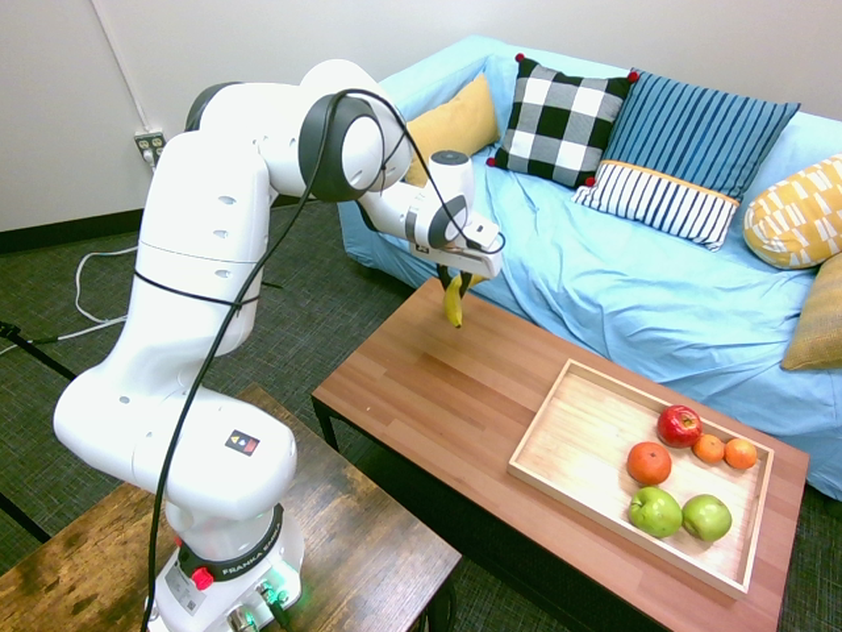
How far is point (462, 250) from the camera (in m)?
1.06
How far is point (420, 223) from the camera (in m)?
0.90
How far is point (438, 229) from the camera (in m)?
0.89
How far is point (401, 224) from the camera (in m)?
0.91
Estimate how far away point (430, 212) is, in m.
0.89
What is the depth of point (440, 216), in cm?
88.2
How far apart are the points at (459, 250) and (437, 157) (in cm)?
21.1
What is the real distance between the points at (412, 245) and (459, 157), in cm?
25.4
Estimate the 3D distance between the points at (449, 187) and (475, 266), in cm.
21.9
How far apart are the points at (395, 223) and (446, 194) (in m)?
0.10
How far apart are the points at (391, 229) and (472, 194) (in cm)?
16.5
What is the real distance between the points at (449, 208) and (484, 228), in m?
0.15
